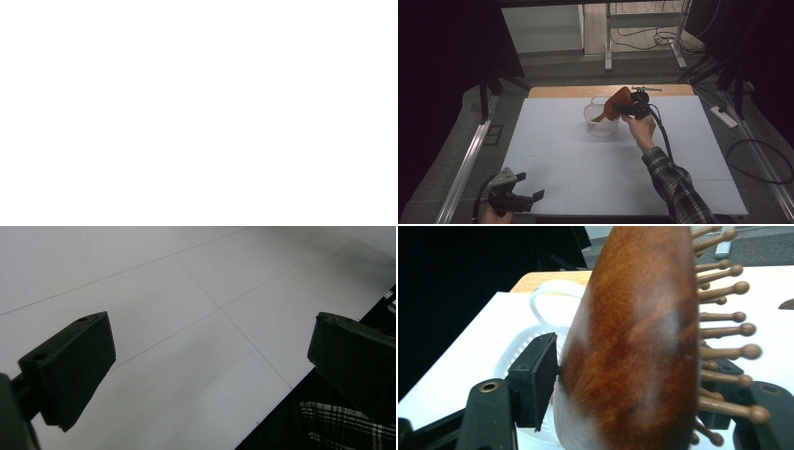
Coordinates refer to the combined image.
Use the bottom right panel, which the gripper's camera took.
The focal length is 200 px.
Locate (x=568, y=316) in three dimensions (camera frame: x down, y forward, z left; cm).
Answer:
(-3.7, 35.1, 4.7)

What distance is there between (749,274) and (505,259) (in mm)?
1223

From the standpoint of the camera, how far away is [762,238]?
1194mm

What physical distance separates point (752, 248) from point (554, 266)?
122.1 centimetres

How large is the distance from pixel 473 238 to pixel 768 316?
3.999ft

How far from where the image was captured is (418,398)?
0.352 metres

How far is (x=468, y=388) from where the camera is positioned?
0.326 m

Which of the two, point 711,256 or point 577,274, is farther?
point 711,256

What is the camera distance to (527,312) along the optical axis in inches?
15.69

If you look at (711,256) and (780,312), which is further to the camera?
(711,256)

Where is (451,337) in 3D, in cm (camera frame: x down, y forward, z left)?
(-0.1, 102.4, 73.6)

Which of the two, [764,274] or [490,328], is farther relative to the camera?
[490,328]

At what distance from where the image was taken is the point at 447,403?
322mm

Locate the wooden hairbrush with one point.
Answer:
(635, 342)

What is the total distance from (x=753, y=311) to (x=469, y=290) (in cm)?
118.7

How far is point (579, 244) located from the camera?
132.0cm

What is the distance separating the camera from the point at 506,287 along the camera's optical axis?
122.6 centimetres

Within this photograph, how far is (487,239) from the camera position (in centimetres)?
107.0
